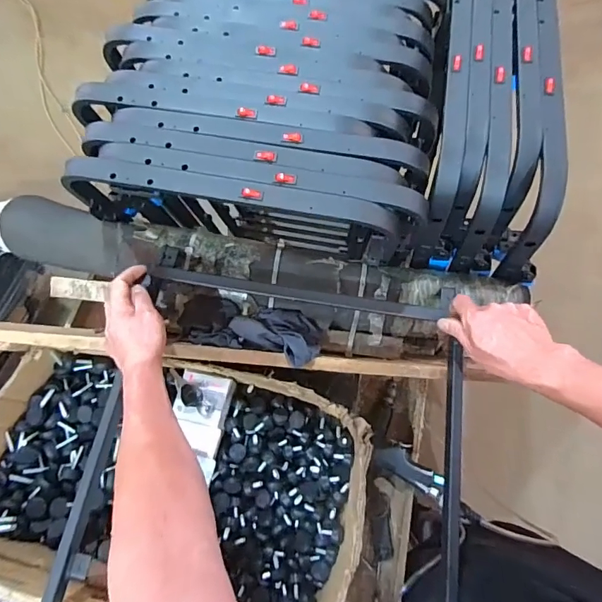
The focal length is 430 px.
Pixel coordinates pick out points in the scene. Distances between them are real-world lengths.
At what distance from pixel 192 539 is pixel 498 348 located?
0.395 meters

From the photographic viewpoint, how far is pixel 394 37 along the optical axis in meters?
0.666

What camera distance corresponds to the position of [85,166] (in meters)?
0.580

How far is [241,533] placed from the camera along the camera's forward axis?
2.357 ft

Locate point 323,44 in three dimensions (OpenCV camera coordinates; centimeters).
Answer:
(3.4, -39.5, 64.3)

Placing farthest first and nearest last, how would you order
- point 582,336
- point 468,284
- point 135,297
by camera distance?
1. point 582,336
2. point 468,284
3. point 135,297

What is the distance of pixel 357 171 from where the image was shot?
563 millimetres

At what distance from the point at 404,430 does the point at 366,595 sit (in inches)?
11.15

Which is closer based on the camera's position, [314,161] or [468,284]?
[314,161]

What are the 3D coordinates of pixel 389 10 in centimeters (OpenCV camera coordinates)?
(14.6, -47.9, 68.6)

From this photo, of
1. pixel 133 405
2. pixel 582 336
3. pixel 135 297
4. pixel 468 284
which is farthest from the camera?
pixel 582 336

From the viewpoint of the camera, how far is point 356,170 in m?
0.563

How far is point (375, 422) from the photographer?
0.836m

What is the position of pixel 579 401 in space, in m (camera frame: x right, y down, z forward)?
(0.292, 0.105, 0.462)

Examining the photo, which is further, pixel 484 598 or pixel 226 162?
pixel 484 598

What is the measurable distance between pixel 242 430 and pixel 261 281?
0.839 ft

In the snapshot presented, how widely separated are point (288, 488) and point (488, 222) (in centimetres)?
52.0

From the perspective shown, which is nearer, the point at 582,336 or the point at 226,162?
the point at 226,162

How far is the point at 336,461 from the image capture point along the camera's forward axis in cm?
74.3

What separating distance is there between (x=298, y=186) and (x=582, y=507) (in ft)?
5.554

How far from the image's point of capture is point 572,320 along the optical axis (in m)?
1.569

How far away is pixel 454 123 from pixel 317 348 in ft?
1.263

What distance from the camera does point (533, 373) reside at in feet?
1.625
